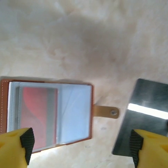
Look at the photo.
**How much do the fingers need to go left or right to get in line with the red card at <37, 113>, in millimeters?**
left by 61 mm

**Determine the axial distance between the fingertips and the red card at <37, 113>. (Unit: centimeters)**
8.5 cm

